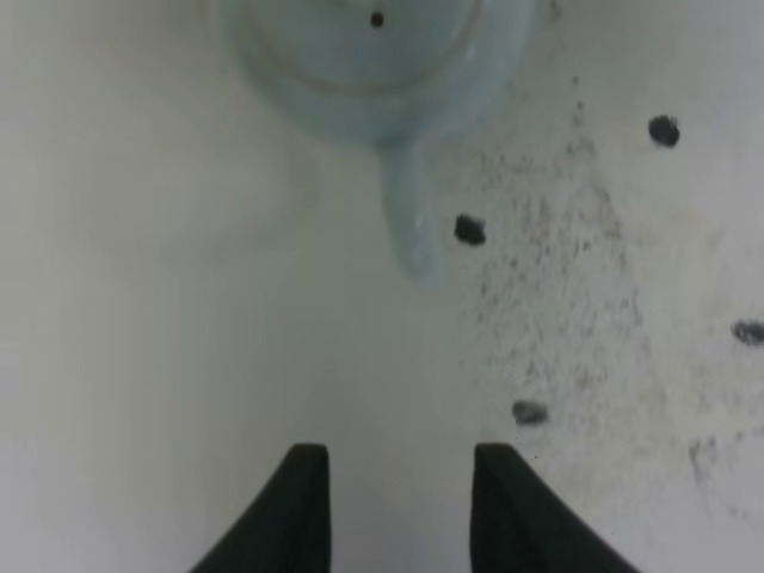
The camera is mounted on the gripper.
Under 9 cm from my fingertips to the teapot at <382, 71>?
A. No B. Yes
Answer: A
